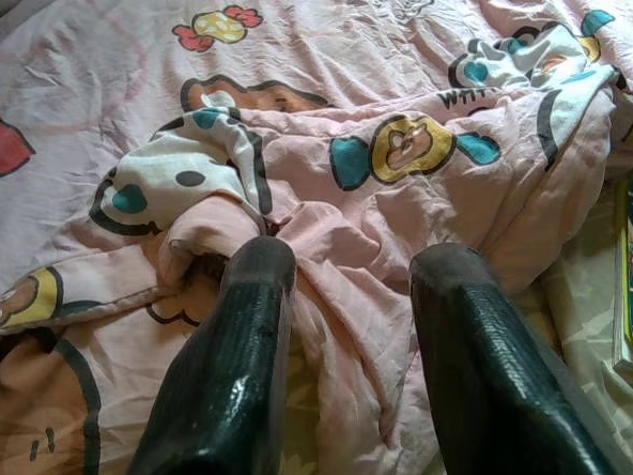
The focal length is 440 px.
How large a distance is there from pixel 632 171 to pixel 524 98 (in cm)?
16.5

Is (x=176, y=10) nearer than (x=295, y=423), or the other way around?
(x=295, y=423)

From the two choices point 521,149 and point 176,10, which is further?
point 176,10

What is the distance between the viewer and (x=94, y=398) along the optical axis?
9.75 inches

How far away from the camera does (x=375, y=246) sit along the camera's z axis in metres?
0.282

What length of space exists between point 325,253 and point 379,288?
4.1 cm

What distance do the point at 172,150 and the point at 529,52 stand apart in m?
0.385

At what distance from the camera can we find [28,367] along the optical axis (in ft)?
0.821

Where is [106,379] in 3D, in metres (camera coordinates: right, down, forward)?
(-0.125, 0.084, 0.253)

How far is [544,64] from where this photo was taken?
43.5 centimetres

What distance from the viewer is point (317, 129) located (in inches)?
12.85

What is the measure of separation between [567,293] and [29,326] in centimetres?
36.7

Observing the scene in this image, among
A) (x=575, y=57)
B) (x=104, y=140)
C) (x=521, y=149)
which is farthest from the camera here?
(x=575, y=57)

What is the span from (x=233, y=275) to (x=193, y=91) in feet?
1.239

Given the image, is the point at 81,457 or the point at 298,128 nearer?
the point at 81,457

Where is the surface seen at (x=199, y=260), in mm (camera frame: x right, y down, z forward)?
(-76, 15, 277)

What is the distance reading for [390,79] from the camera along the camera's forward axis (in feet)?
1.462

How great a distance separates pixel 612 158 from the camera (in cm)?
37.0

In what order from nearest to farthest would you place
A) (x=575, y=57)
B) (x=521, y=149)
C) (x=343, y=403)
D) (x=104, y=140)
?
(x=343, y=403), (x=521, y=149), (x=104, y=140), (x=575, y=57)

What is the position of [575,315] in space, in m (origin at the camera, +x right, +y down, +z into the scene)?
(0.191, 0.057, 0.310)

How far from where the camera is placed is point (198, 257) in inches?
10.76

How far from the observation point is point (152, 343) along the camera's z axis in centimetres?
26.4

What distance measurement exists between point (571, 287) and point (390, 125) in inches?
7.41
